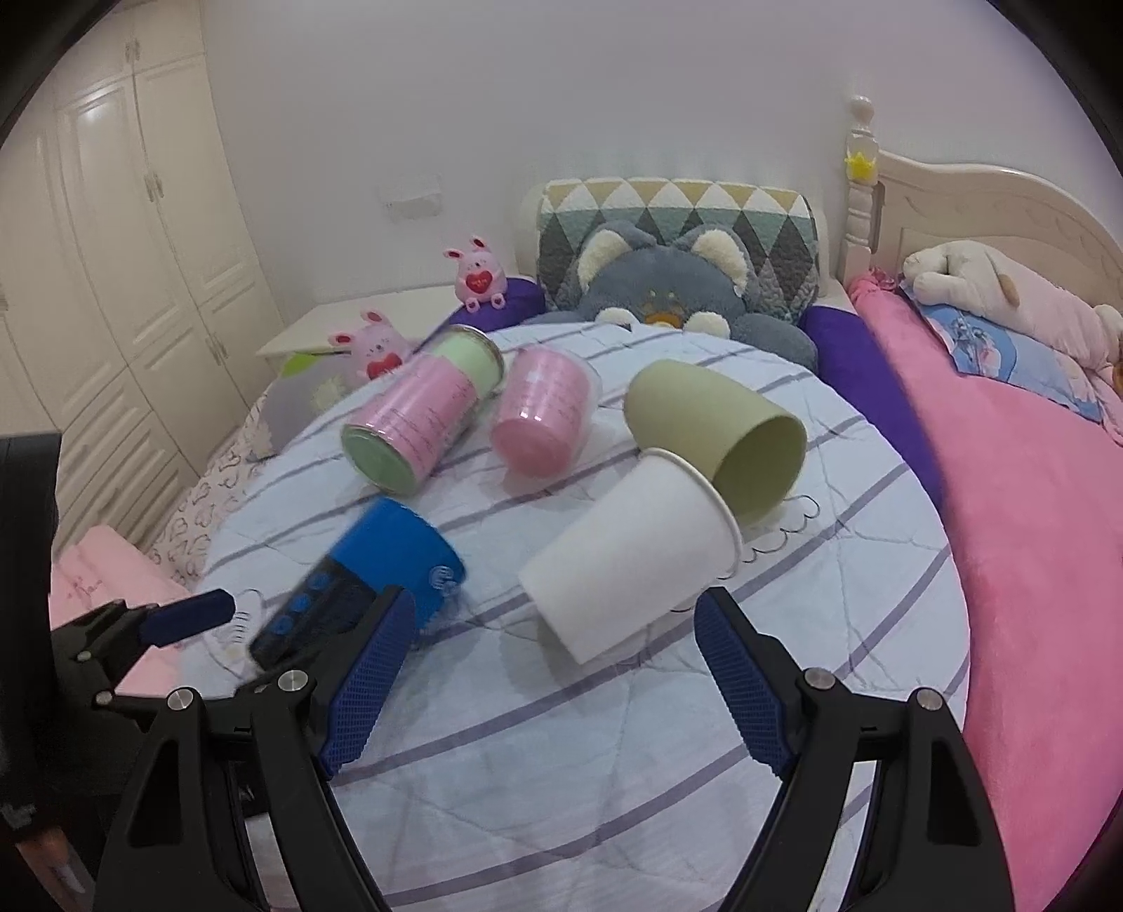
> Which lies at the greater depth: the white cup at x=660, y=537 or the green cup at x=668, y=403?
The green cup.
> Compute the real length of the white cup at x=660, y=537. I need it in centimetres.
8.6 cm.
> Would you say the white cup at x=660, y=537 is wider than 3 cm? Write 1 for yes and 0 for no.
1
